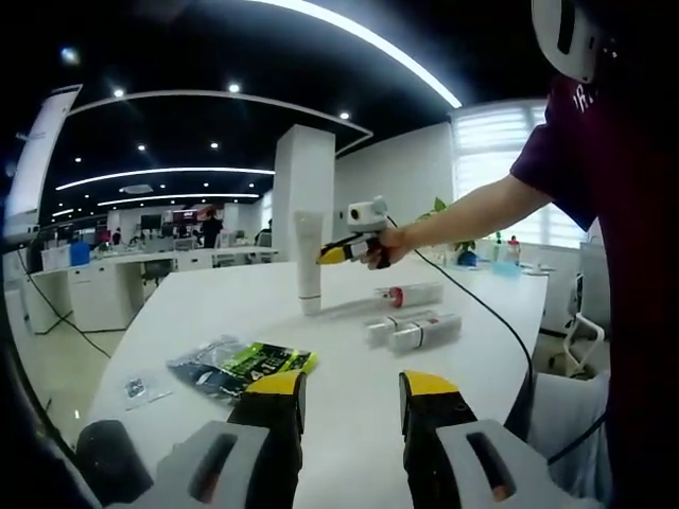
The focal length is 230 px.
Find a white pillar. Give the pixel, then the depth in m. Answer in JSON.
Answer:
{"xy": [305, 191], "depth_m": 2.870}

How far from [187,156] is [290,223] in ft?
9.630

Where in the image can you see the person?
(615,265)

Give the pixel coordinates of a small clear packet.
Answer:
(138, 387)

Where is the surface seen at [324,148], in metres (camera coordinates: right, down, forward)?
(-0.362, -1.751, 2.954)

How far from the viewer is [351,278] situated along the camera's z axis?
2.502 ft

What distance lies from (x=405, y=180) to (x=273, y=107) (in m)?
2.128

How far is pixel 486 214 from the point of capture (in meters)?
0.343

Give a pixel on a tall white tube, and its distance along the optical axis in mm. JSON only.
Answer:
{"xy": [308, 265], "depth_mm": 389}

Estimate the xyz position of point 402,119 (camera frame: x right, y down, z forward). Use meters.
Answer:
(0.776, -2.153, 2.660)

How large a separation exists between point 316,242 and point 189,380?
0.298 m

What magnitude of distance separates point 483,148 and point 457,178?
0.504 meters

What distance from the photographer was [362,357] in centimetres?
25.4

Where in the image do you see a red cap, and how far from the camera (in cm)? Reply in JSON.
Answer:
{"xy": [397, 296], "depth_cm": 44.0}

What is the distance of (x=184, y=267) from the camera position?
1.868 metres

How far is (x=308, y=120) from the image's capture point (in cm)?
279.7

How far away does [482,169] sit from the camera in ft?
6.630

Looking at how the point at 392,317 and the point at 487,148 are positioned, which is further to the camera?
the point at 487,148

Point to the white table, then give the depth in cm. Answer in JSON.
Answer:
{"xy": [202, 306], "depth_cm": 40.5}

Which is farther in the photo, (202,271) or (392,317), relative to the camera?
(202,271)

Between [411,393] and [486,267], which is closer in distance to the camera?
[411,393]

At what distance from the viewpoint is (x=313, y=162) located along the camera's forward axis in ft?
9.458

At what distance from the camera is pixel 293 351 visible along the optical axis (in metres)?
0.254
